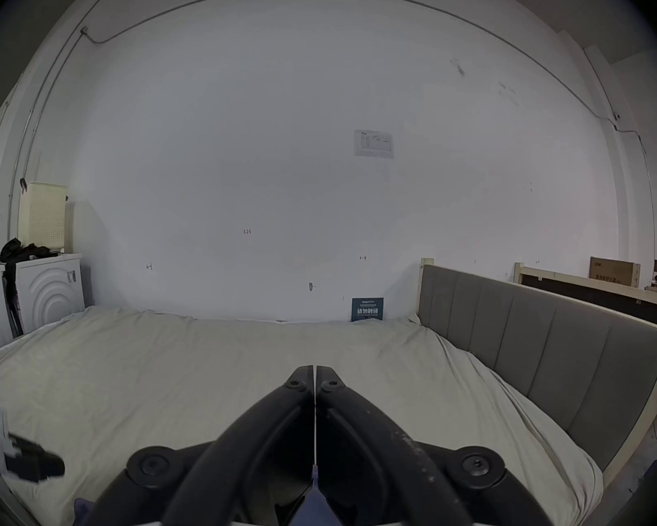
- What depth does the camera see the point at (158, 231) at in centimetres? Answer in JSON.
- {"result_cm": 110.4}
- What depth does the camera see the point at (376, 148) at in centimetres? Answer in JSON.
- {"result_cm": 116.8}
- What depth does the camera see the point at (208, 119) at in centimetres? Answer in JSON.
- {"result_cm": 106.8}
